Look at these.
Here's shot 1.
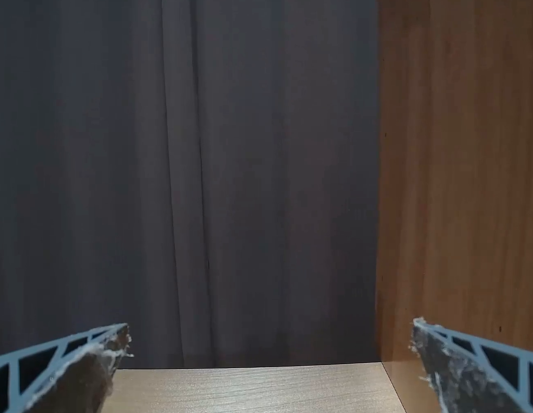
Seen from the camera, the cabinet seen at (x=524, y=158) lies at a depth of 16.9 cm.
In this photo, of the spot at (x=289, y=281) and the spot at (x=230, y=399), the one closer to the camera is the spot at (x=230, y=399).
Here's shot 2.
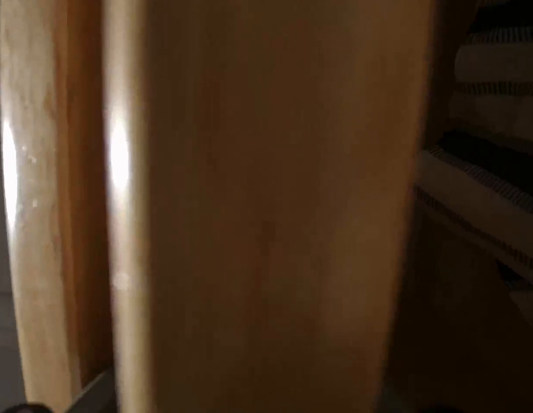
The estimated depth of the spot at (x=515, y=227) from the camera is 13.2 cm.
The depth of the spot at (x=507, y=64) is 14.3 cm.
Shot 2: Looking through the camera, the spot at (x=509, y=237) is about 13.5 cm away.
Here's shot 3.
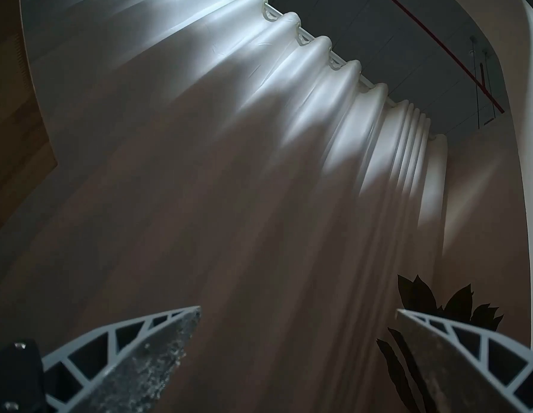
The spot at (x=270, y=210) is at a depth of 104.8 cm.
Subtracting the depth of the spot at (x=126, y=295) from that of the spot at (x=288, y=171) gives 40.1 cm.
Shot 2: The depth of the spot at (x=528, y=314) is 17.6 cm.
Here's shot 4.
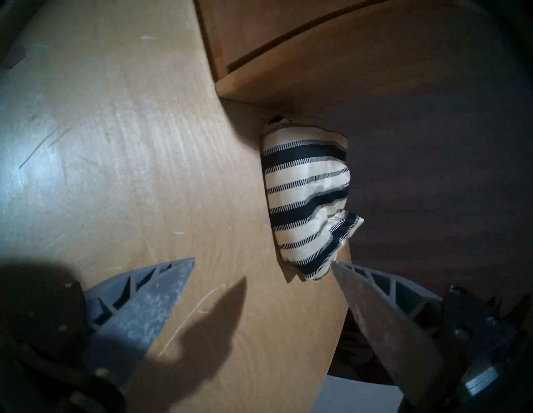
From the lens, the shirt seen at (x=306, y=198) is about 21.1 cm away.
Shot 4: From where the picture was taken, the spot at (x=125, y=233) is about 9.8 cm away.
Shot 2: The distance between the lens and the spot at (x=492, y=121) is 15.6 cm.
